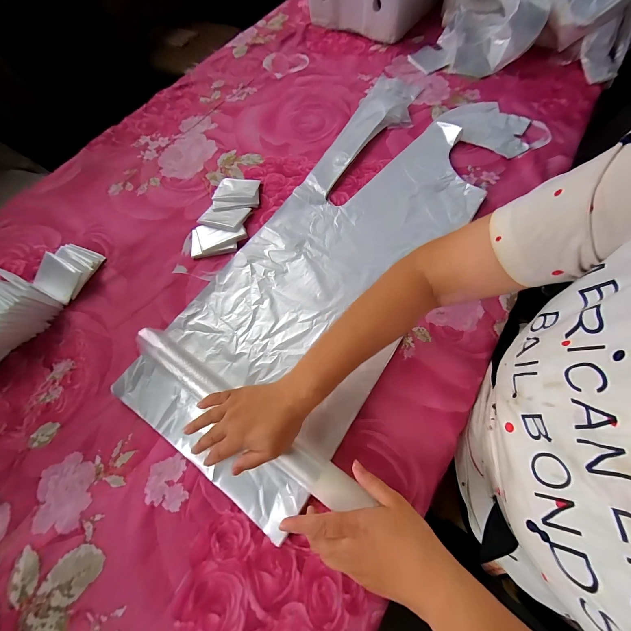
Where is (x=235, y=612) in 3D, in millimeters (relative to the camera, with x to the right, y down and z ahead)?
(-86, 318, 284)

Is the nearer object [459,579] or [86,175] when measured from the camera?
[459,579]

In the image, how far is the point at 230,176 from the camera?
0.547 metres

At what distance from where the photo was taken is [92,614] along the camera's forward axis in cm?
28.7

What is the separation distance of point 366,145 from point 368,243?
251mm

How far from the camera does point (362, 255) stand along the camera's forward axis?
0.449m

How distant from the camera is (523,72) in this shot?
2.044 feet

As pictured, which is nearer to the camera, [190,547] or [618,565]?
[618,565]

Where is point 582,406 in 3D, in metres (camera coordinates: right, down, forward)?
(0.189, 0.064, 0.188)

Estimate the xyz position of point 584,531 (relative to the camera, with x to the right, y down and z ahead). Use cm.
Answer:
(16.8, 13.5, 16.5)

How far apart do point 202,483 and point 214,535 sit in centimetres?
5.7

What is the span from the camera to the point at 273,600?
0.934ft

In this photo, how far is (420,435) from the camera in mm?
342

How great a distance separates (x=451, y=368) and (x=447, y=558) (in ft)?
0.695

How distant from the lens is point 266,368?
0.381m

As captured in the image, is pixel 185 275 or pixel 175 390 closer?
pixel 175 390

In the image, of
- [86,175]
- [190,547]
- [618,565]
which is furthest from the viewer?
[86,175]

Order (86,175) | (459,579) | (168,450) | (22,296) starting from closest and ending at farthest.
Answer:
(459,579) → (168,450) → (22,296) → (86,175)

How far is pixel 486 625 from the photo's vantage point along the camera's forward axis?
7.67 inches

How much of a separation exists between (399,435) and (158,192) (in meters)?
0.619

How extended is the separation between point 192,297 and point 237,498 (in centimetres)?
30.0

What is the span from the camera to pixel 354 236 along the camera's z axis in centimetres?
46.3

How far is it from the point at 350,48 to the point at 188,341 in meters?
0.866
